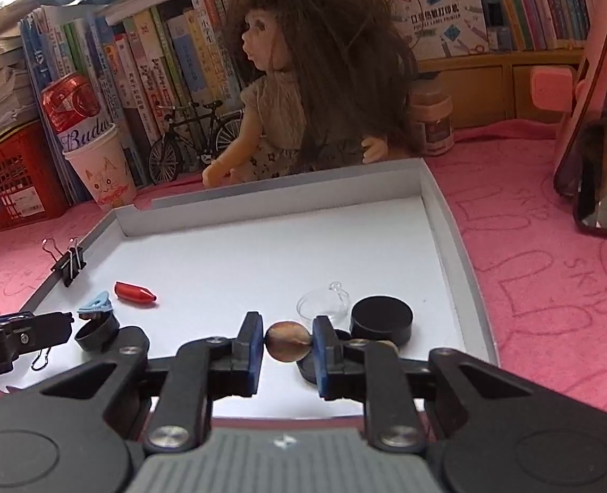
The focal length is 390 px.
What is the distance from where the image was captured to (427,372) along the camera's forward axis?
3.47 inches

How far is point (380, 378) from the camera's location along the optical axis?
80mm

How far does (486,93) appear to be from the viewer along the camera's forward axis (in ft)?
1.30

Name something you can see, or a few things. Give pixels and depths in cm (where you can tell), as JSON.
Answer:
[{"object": "brown marbled bead", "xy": [287, 341], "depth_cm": 13.8}, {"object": "light blue clip", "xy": [96, 303], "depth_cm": 26.4}, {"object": "shallow white tray", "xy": [450, 232], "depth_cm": 22.9}, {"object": "small clear dish", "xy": [322, 303]}, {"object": "red crayon", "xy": [135, 292], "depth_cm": 27.4}]

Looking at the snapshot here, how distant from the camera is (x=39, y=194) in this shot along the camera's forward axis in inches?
19.79

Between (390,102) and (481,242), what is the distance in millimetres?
153

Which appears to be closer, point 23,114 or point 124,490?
point 124,490

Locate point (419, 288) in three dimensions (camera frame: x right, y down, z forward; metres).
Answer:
(0.071, 0.026, 0.235)

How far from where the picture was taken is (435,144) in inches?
15.19

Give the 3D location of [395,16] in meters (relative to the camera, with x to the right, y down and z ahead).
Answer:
(0.104, -0.251, 0.375)

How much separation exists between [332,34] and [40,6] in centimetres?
46.2

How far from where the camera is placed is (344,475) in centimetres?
5.0

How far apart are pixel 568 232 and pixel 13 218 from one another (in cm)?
74.3

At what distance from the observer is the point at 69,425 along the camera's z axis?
2.12 inches

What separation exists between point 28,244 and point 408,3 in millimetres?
575

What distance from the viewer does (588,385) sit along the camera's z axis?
147 mm

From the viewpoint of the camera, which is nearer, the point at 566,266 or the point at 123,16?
the point at 566,266

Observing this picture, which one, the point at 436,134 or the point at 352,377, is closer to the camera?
the point at 352,377
